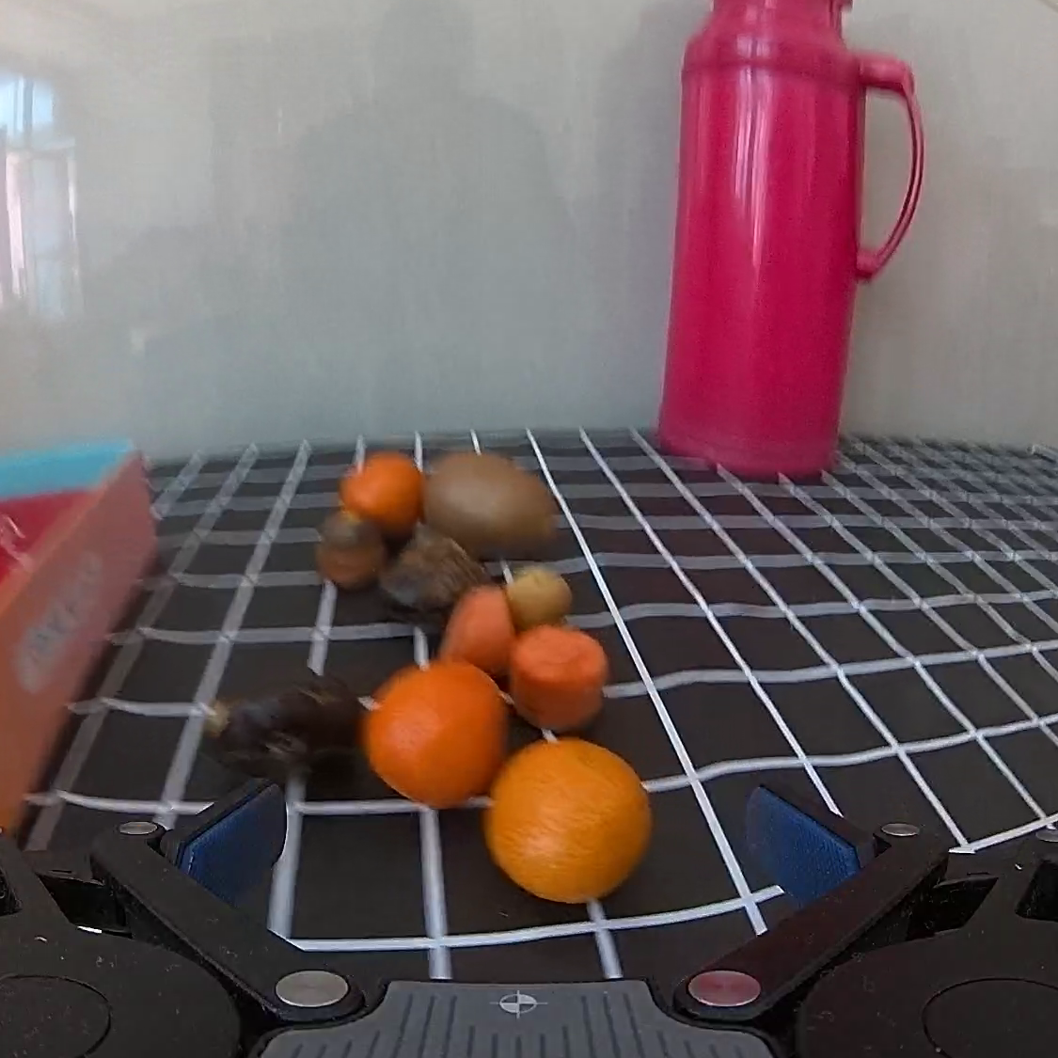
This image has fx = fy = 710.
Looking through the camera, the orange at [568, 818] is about 152 mm away.
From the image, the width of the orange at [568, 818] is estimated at 39 mm.
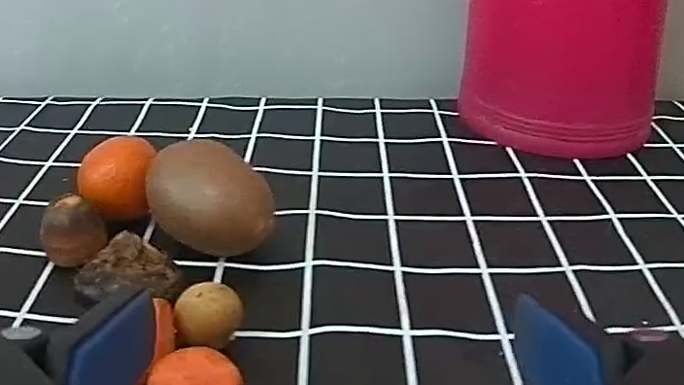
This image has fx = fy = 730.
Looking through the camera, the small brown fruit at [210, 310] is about 247 mm away.
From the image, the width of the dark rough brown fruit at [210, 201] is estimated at 61 mm.
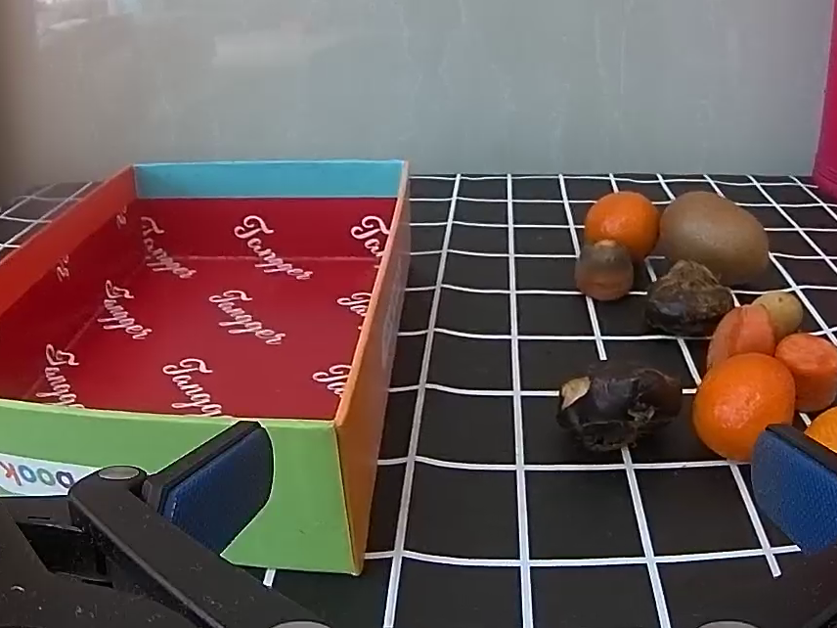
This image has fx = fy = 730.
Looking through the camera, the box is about 350 mm away.
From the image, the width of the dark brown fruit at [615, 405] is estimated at 40 mm.
